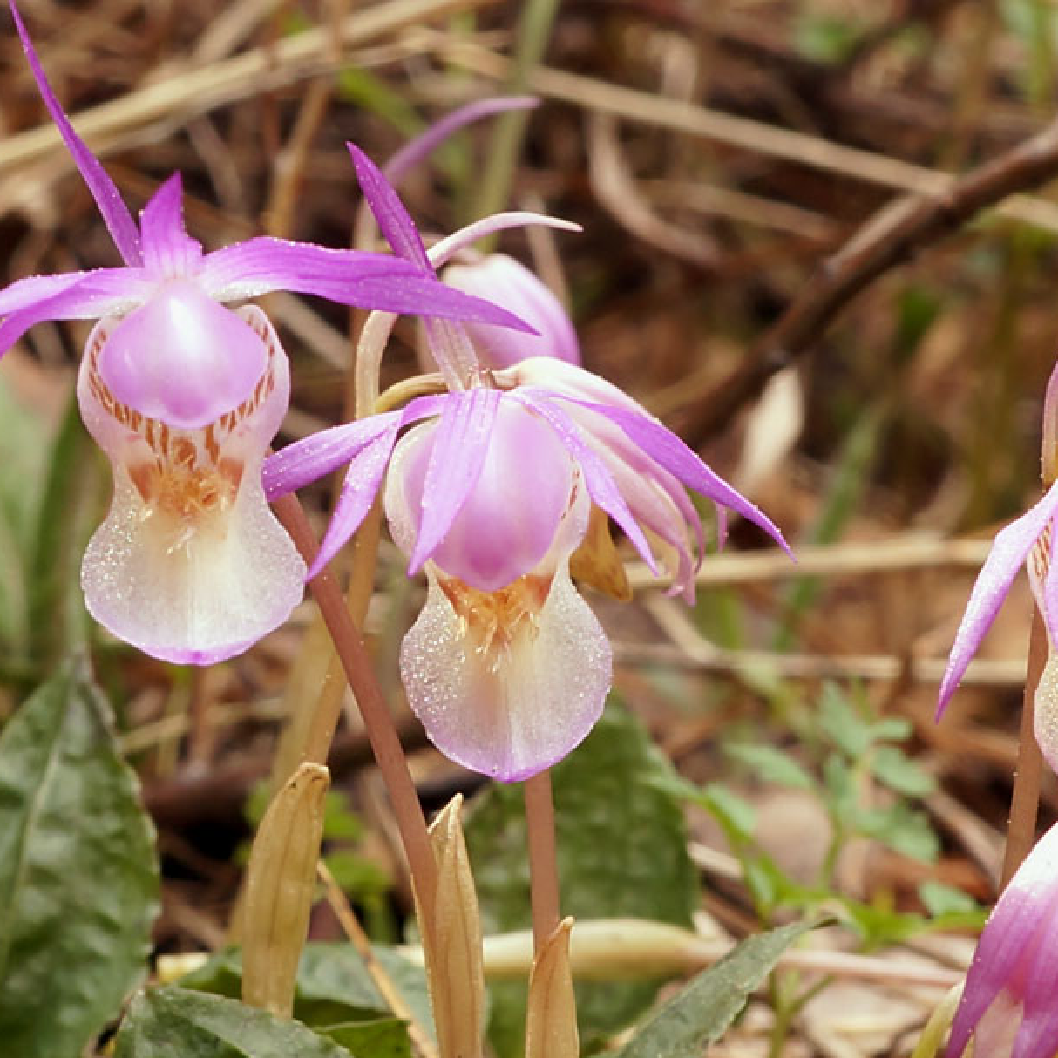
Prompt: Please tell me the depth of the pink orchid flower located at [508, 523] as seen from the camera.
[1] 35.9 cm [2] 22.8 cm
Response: [2]

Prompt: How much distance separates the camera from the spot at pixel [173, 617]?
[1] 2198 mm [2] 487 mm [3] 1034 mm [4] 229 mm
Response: [4]

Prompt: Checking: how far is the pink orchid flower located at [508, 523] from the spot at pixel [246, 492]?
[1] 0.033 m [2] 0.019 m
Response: [2]

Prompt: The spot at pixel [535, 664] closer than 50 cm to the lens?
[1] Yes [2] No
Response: [1]

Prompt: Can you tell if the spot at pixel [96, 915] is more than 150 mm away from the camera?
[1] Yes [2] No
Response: [1]

